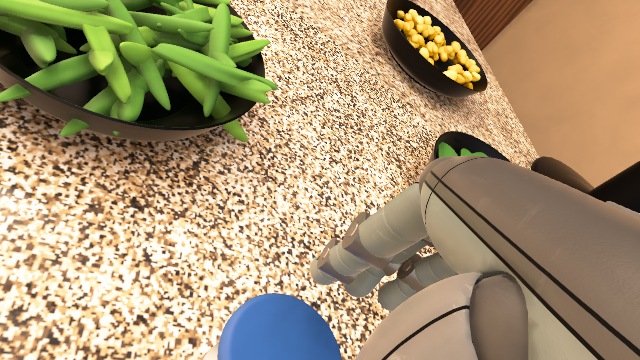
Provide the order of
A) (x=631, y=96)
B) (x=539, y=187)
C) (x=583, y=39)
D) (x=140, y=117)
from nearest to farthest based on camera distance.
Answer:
(x=539, y=187)
(x=140, y=117)
(x=631, y=96)
(x=583, y=39)

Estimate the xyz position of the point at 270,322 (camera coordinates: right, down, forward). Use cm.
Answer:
(-2.5, 7.1, 22.2)

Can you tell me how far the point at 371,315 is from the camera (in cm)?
56.2

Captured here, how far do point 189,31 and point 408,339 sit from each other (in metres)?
0.508

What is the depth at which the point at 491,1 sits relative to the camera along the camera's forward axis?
105.65 inches

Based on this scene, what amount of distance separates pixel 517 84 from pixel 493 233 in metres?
2.811

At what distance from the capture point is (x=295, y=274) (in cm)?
53.3

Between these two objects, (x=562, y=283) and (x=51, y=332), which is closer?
(x=562, y=283)

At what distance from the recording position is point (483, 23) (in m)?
2.794

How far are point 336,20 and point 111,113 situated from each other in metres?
0.730

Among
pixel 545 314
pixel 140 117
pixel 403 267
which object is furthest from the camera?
pixel 140 117

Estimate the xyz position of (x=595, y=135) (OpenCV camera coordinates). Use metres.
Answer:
(1.312, -0.212, 2.106)

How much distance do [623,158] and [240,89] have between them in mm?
2031

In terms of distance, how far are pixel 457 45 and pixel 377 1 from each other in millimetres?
288

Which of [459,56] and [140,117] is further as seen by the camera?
[459,56]

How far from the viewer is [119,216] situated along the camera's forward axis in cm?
45.1

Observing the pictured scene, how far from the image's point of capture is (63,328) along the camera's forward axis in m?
0.365

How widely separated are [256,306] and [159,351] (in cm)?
22.5

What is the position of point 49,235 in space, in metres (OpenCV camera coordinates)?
(-0.246, 0.050, 0.402)

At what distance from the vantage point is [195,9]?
1.918 feet

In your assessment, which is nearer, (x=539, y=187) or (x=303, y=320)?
(x=539, y=187)

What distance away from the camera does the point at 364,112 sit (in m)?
0.868

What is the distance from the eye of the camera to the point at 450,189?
11.9 cm
